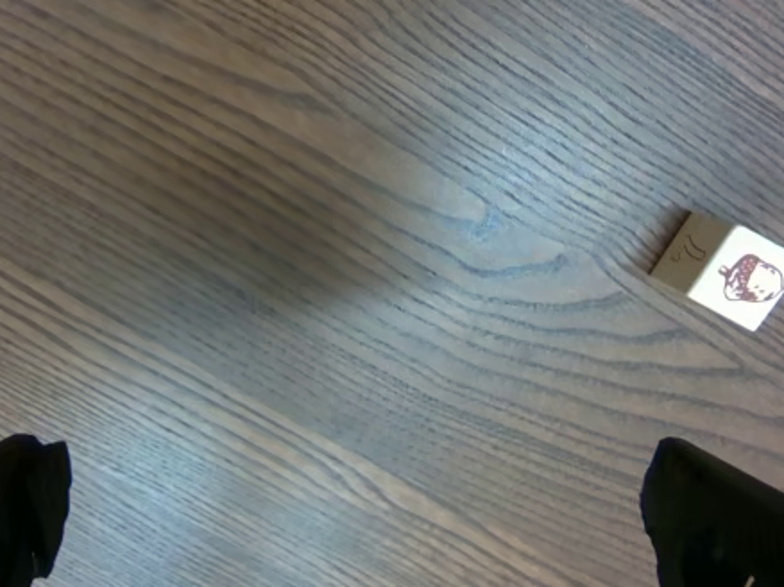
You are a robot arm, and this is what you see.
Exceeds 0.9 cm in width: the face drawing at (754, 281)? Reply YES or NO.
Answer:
YES
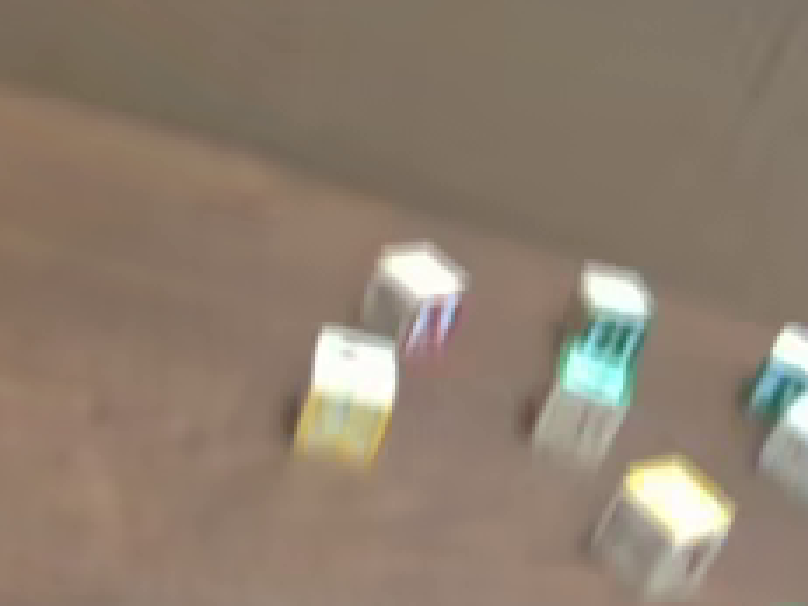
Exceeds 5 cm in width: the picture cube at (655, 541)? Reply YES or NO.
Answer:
NO
